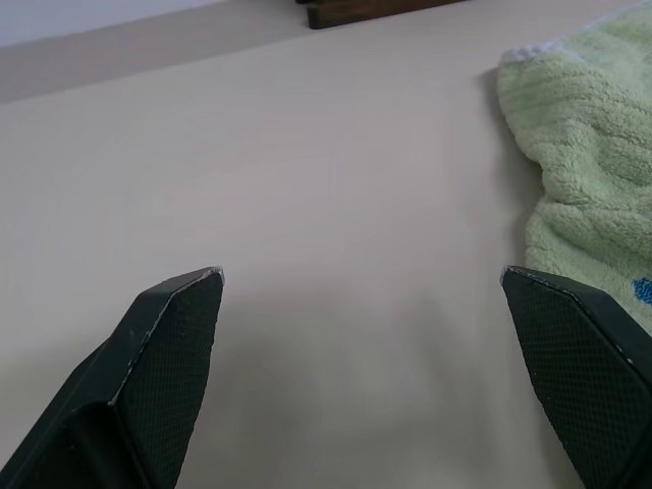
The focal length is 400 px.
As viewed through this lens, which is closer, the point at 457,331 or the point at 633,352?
the point at 633,352

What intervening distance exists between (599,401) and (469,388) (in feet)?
0.204

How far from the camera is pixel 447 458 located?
11.0 centimetres

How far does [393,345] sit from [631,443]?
0.272 feet

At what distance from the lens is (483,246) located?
0.161 meters

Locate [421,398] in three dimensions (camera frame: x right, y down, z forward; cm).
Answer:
(2.9, 4.8, 12.5)

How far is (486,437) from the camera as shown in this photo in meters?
0.112

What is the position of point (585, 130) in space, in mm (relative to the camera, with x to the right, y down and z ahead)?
(105, -47, 161)

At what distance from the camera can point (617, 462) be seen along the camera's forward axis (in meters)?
0.062

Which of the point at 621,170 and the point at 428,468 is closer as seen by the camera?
the point at 428,468

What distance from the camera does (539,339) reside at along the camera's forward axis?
85mm

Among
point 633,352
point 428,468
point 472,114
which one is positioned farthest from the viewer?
point 472,114

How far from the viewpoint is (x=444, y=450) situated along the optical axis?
112 mm

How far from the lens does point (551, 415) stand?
8.1cm

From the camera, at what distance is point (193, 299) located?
0.083 metres

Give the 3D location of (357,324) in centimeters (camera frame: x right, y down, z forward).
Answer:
(1.1, 2.8, 14.6)

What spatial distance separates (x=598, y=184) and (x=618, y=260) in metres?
0.031

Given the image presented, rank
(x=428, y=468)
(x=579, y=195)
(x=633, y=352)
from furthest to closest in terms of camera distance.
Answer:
1. (x=579, y=195)
2. (x=428, y=468)
3. (x=633, y=352)

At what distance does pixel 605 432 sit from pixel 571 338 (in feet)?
0.052

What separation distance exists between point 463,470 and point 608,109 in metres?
0.148

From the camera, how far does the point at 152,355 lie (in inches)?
2.52

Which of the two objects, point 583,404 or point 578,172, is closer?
point 583,404
